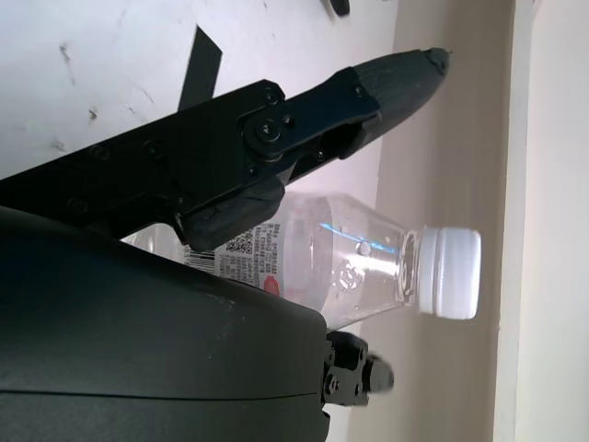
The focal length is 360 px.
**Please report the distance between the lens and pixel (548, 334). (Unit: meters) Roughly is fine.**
Pixel (548, 334) sits about 0.72 m away.

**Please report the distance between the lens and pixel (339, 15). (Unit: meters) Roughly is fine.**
Pixel (339, 15) sits about 0.44 m away.

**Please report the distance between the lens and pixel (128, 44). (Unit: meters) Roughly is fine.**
Pixel (128, 44) sits about 0.20 m away.

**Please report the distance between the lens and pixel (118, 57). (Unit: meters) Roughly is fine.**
Pixel (118, 57) sits about 0.19 m away.

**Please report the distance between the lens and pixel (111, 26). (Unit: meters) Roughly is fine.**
Pixel (111, 26) sits about 0.19 m away.

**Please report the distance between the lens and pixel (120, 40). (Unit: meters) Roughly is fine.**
Pixel (120, 40) sits about 0.19 m away.

